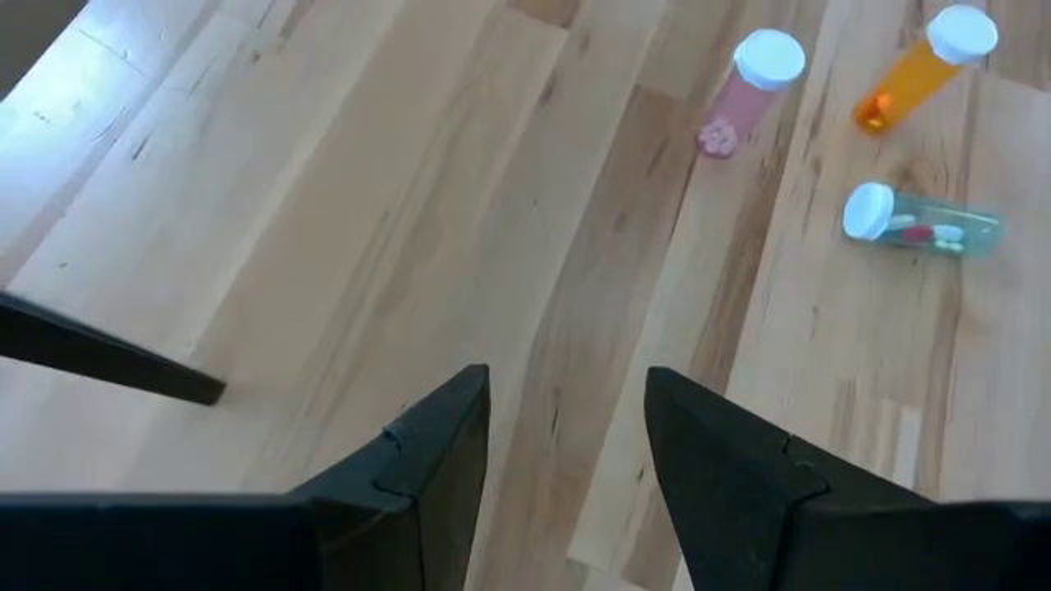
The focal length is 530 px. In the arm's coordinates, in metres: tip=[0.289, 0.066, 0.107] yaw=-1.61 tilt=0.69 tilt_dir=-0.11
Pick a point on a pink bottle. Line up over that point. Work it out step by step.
Pink bottle: pixel (748, 89)
Where the gripper would land: (538, 442)
Error right in the image ≈ 0.087 m
Error up in the image ≈ 0.141 m
Image right, in the arm's axes = (cos(yaw), sin(yaw)) = (cos(-1.61), sin(-1.61)) = (-0.039, -0.999)
Image up, in the arm's axes = (-sin(yaw), cos(yaw)) = (0.999, -0.039)
Move = error right · image right + error up · image up = 0.087 · (-0.039, -0.999) + 0.141 · (0.999, -0.039) = (0.137, -0.092) m
New position = tip + move = (0.289, 0.066) + (0.137, -0.092) = (0.426, -0.026) m
Distance to move = √(0.137² + (-0.092)²) = 0.165 m
Lined up before the move (within 0.02 m)? 0.165 ≥ 0.02, so no
